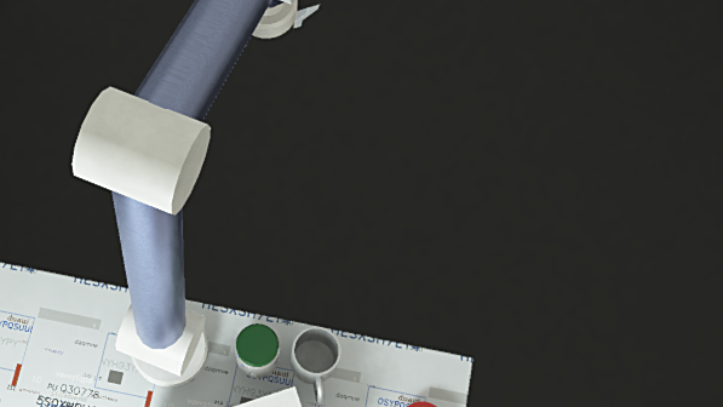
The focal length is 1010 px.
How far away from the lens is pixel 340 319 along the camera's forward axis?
2350mm

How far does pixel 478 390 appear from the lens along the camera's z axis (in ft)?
7.653

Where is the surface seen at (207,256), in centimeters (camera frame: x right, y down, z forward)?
(-36.3, 12.5, 236.4)

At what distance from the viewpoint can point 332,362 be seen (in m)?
1.501

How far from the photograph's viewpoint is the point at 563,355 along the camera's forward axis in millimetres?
2375

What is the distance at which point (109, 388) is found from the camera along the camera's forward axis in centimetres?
146.4

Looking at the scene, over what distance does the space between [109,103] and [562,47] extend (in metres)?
1.919

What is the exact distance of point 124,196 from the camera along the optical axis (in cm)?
90.5

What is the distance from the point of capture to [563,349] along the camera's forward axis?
2379mm

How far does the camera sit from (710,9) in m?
2.674

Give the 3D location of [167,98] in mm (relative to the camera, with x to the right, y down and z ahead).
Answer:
(-172, -93, 884)

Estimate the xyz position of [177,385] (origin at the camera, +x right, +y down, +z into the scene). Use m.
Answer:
(-0.270, 0.268, 1.467)

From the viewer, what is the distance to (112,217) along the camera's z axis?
237.0 cm
